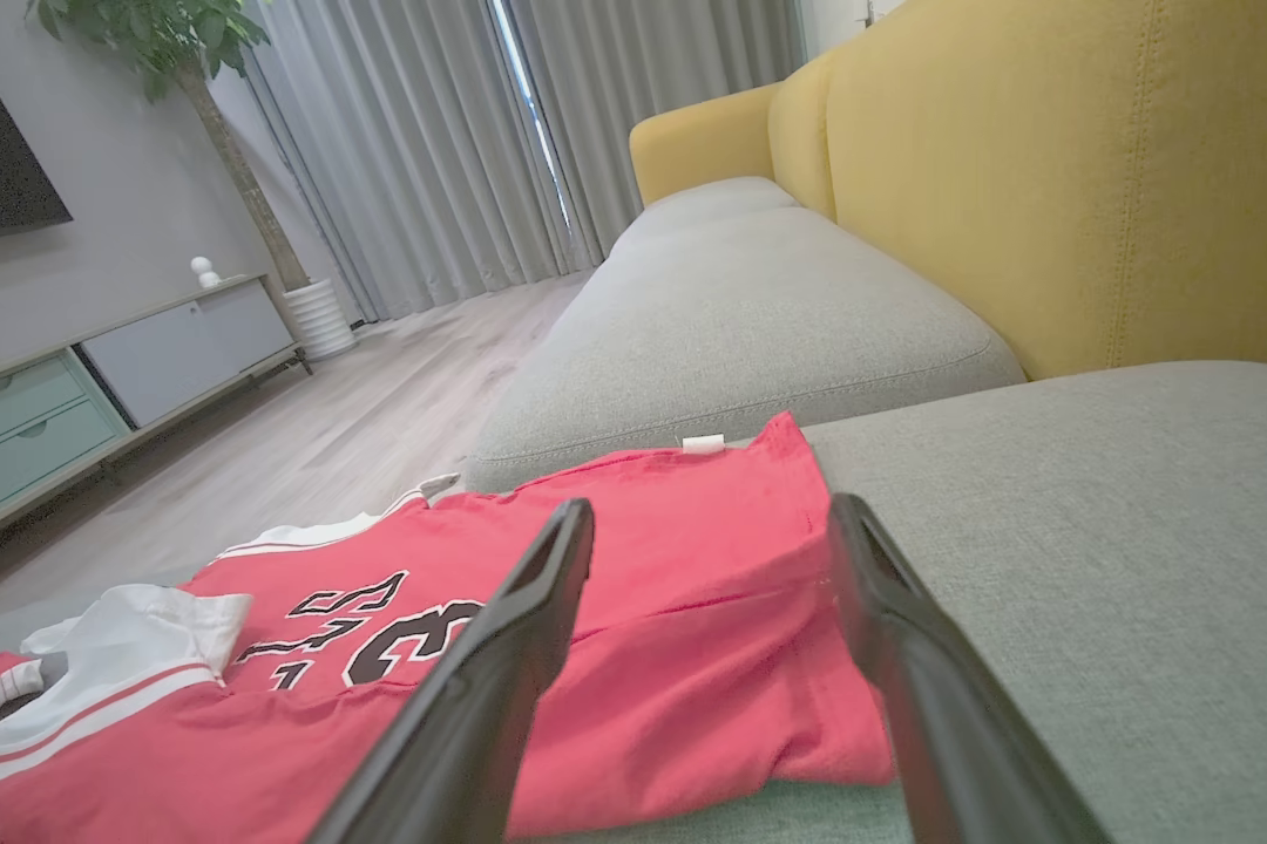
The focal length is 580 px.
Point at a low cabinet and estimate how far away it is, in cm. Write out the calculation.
Pixel: (104, 375)
Edge pixels: (65, 342), (126, 449)
Span in pixels = √((126 − 65)² + (449 − 342)²) = 123 px
True span ≈ 36.1 cm
Distance from the camera = focal length × true span / span in pixels = 580 × 36.1 / 123 = 170.2 cm
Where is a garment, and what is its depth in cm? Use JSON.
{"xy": [702, 657], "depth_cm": 19.1}
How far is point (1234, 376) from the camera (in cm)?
33.4
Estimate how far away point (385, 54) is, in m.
2.96
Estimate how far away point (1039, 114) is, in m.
0.47
